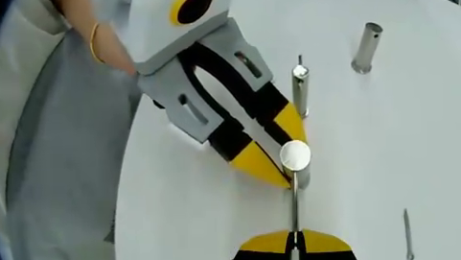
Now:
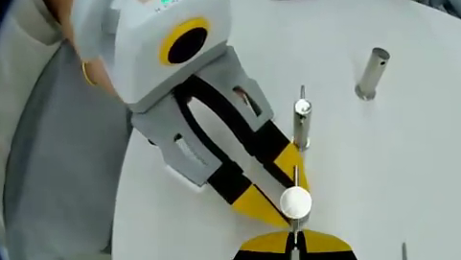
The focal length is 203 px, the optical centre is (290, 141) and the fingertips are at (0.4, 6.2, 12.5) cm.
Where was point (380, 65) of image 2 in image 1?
[373, 38]
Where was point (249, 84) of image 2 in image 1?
[250, 50]
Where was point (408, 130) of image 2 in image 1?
[405, 101]
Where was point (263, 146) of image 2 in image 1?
[262, 104]
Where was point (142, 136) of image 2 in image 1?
[148, 99]
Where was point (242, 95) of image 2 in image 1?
[243, 59]
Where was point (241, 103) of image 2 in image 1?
[242, 66]
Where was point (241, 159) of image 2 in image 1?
[241, 118]
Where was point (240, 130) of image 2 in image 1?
[241, 93]
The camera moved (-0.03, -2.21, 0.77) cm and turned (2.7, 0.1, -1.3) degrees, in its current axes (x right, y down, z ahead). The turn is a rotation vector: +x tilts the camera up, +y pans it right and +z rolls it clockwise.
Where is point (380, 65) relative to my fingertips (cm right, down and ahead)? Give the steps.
In image 1: (373, 38)
Lens distortion: too large to triangulate
Depth by eye: about 18.1 cm
Right of the camera: about 9.1 cm
Down from the camera: about -7.6 cm
Offset = (right, down, depth) - fingertips = (9.1, -7.6, 18.1) - (0.4, 6.2, 12.5) = (8.7, -13.8, 5.6) cm
Between the fingers? no
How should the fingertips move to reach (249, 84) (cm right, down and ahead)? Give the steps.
In image 1: (250, 50)
Lens distortion: too large to triangulate
Depth by eye: about 13.6 cm
Right of the camera = (x - centre x) * depth / focal length = (249 - 290) * 13.6 / 203 = -2.7 cm
Down from the camera = (y - centre y) * depth / focal length = (84 - 141) * 13.6 / 203 = -3.8 cm
Offset = (right, down, depth) - fingertips = (-2.7, -3.8, 13.6) - (0.4, 6.2, 12.5) = (-3.1, -10.0, 1.1) cm
Between the fingers? no
